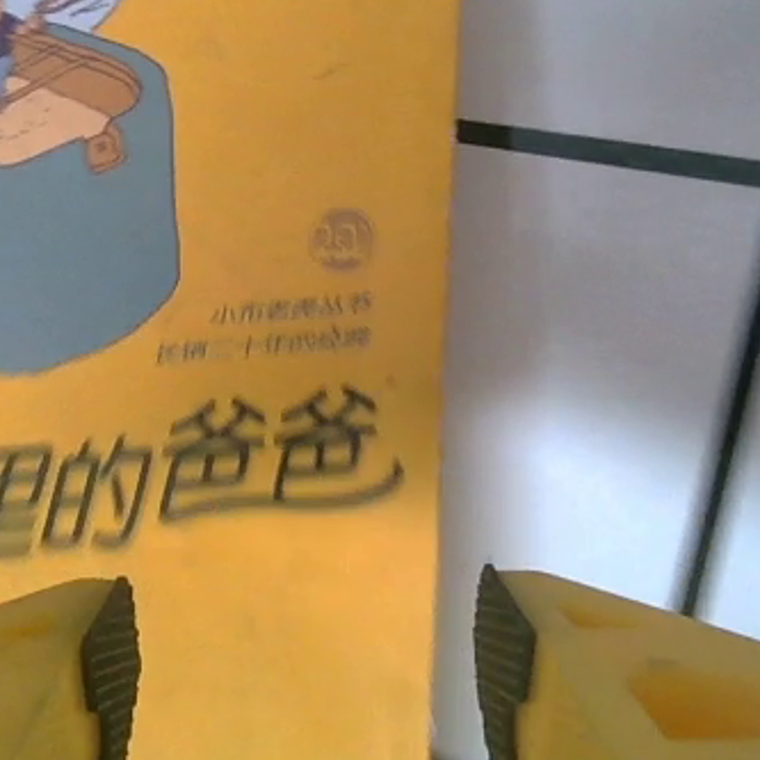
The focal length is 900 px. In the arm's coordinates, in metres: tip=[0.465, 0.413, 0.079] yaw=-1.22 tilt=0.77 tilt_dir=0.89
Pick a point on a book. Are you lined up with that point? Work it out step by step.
Book: at (7, 69)
Going straight down, the gripper lands at: (456, 564)
Offset right in the picture ≈ -0.054 m
Offset up in the picture ≈ 0.076 m
Picture right, in the arm's axes = (cos(yaw), sin(yaw)) = (cos(-1.22), sin(-1.22)) = (0.344, -0.939)
Picture up, in the arm's axes = (-sin(yaw), cos(yaw)) = (0.939, 0.344)
Move = offset right * picture right + offset up * picture up = -0.054 * (0.344, -0.939) + 0.076 * (0.939, 0.344) = (0.053, 0.077) m
Goal = tip + move = (0.465, 0.413) + (0.053, 0.077) = (0.518, 0.490) m
Distance to move = sqrt(0.053^2 + 0.077^2) = 0.093 m
Lined up (within 0.02 m)? 0.093 >= 0.02, so no
